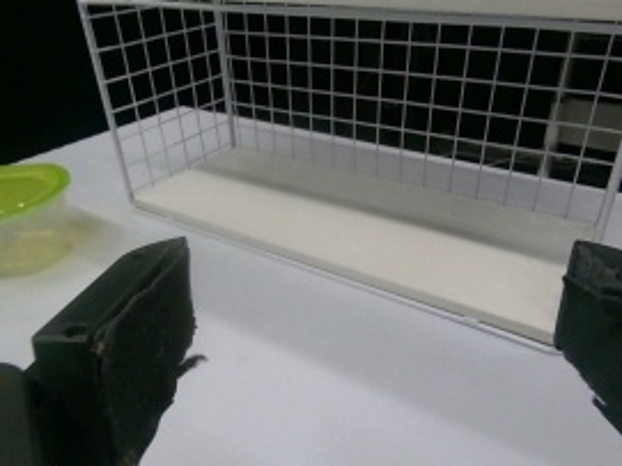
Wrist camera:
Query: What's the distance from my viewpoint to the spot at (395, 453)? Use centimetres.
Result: 25.0 centimetres
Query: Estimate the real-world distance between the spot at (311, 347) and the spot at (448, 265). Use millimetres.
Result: 124 millimetres
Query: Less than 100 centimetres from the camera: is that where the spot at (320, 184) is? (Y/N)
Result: Y
